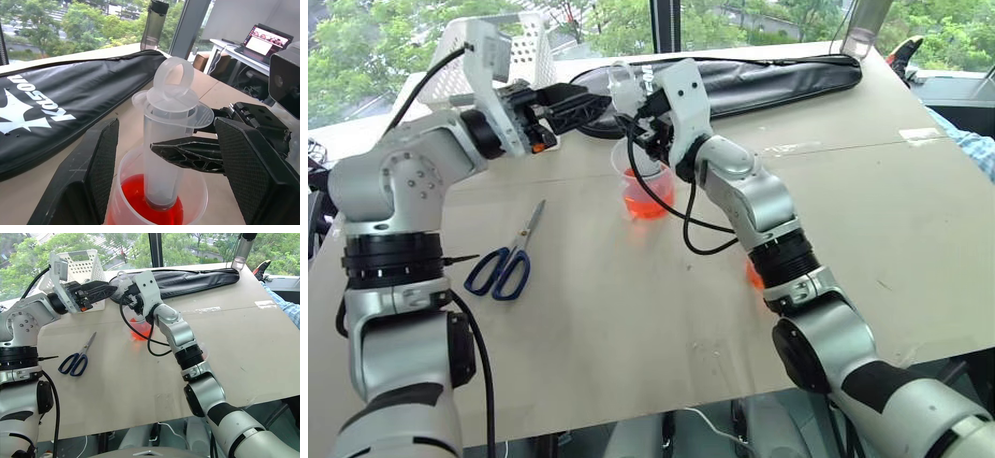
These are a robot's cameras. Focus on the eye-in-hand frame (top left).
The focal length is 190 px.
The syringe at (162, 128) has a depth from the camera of 13 cm.
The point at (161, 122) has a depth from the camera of 13 cm.
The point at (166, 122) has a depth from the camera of 13 cm.
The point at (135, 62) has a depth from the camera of 51 cm.
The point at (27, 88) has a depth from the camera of 30 cm.
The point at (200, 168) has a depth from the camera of 13 cm.
